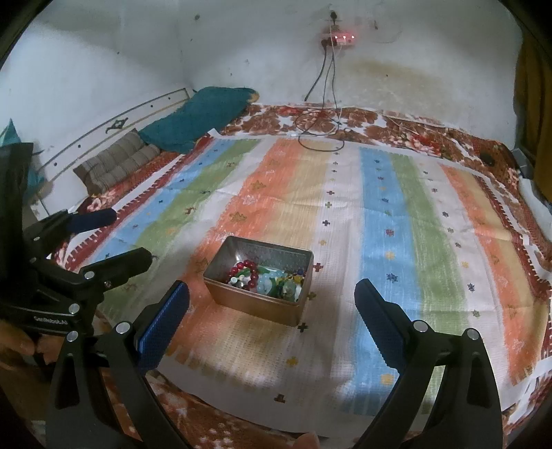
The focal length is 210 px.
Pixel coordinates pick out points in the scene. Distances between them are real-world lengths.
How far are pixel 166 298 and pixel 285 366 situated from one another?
21.1cm

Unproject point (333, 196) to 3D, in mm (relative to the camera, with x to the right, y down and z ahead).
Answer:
(141, -71, 496)

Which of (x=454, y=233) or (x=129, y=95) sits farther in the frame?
(x=129, y=95)

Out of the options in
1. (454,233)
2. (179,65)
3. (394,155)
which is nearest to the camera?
(454,233)

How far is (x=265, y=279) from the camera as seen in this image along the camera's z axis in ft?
1.098

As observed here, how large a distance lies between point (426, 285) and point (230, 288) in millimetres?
327

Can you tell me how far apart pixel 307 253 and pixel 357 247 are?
0.132m

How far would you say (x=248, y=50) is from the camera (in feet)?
2.858

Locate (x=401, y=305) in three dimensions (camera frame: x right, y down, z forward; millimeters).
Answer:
(200, 125, 276)

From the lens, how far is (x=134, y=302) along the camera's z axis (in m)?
0.301

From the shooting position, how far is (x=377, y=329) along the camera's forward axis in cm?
8.3

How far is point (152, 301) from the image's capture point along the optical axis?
11.98 inches

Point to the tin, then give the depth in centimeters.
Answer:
(254,304), 26.9 centimeters

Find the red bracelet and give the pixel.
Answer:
(245, 271)

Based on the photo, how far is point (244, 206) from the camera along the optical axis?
492mm

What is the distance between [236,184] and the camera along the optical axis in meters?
0.565

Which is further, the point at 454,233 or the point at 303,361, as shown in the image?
the point at 454,233

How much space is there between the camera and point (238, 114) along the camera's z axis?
100.8cm

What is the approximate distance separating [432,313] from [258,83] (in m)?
1.261
